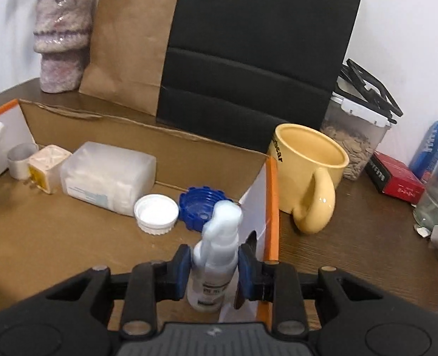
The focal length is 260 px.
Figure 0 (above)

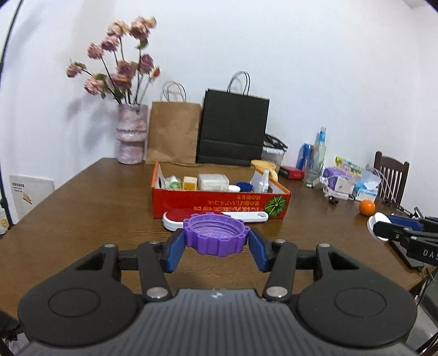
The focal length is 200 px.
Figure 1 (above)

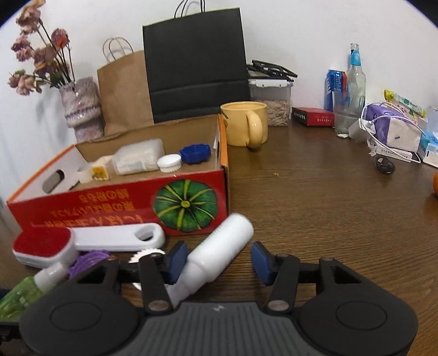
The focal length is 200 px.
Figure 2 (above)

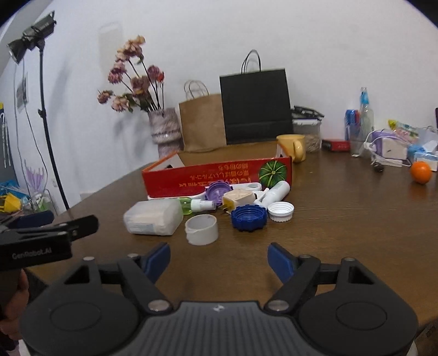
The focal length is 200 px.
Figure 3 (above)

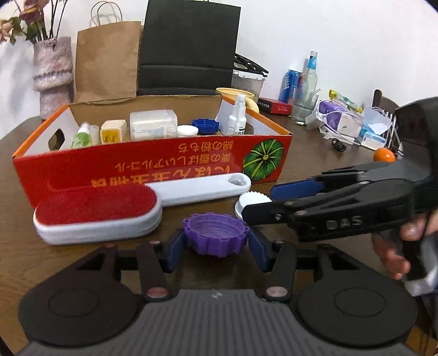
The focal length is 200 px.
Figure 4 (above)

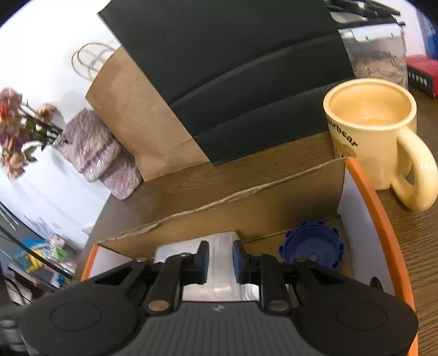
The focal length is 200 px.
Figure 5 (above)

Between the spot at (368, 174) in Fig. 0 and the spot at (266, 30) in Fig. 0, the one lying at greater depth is the spot at (368, 174) in Fig. 0.
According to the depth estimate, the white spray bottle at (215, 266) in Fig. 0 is 13 cm from the camera.
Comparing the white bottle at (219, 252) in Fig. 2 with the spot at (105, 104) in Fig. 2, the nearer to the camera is the white bottle at (219, 252) in Fig. 2.
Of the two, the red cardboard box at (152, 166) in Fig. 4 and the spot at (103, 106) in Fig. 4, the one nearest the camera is the red cardboard box at (152, 166) in Fig. 4.
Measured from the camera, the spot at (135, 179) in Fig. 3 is 69 cm away.
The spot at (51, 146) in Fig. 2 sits 68 cm from the camera.
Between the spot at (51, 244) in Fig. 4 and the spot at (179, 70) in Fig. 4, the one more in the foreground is the spot at (51, 244) in Fig. 4.
